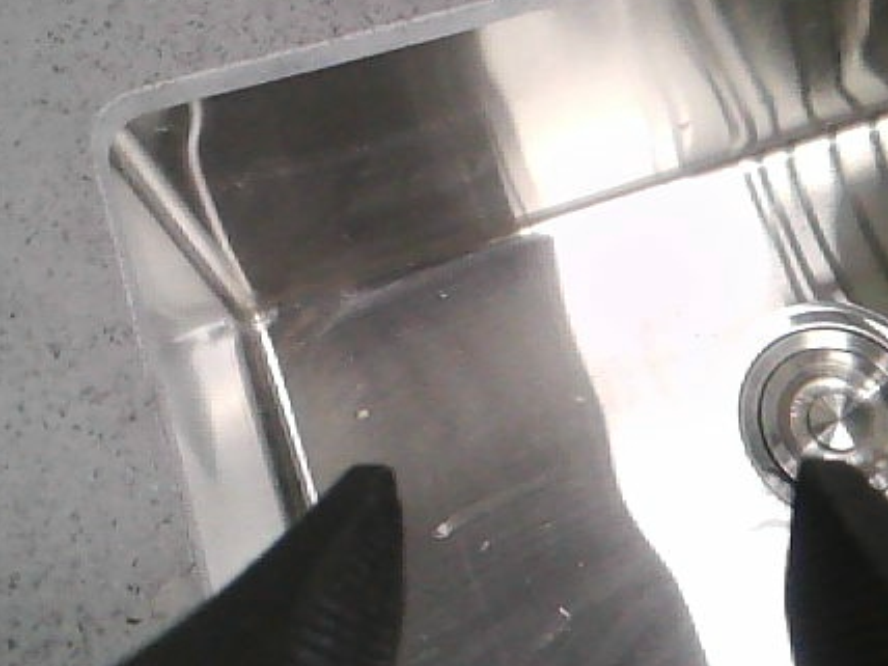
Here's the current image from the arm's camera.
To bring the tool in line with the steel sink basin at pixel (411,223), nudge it left.
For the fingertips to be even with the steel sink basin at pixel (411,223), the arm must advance 12.0 in.
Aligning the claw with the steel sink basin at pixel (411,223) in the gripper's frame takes 2.8 in to the left and 2.6 in down.
